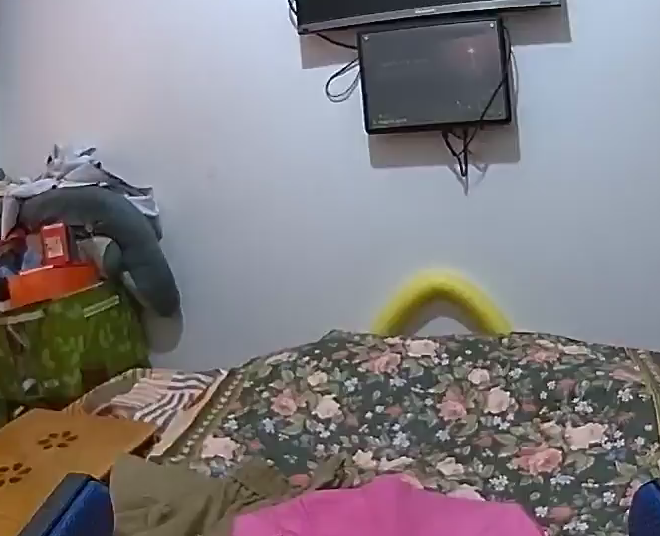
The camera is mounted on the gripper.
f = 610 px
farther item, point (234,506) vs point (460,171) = point (460,171)
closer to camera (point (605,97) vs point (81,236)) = point (605,97)
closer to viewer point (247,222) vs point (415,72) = point (415,72)
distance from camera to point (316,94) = 1.75 m
